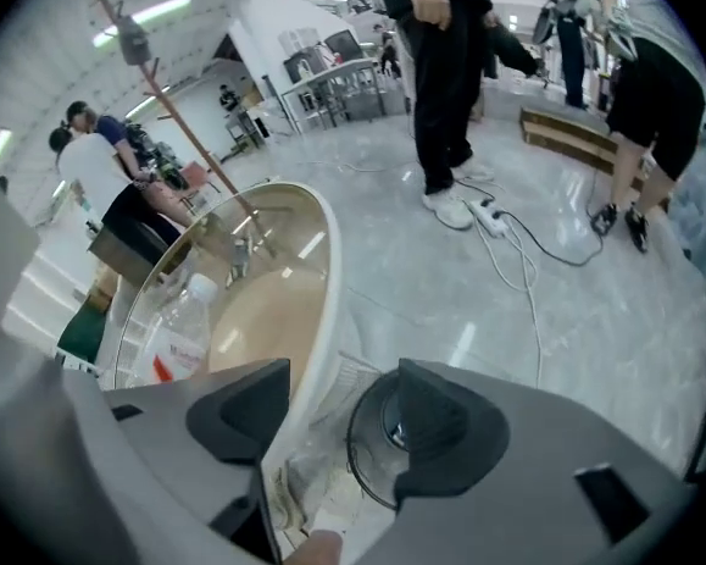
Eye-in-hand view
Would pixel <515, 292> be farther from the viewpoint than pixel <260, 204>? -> Yes
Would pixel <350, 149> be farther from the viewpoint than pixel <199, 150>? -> Yes
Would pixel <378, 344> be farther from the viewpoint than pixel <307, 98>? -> No
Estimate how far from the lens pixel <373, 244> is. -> 30.4 in
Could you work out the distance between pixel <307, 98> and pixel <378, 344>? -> 147.7 in
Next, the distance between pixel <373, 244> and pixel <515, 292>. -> 22.2 in
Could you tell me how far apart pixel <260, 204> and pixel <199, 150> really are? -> 25.4 in
